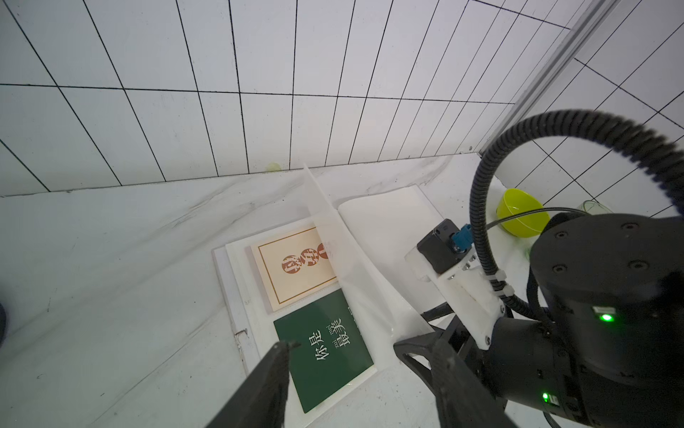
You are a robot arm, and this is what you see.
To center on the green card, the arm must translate left.
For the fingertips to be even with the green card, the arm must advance 126 millimeters.
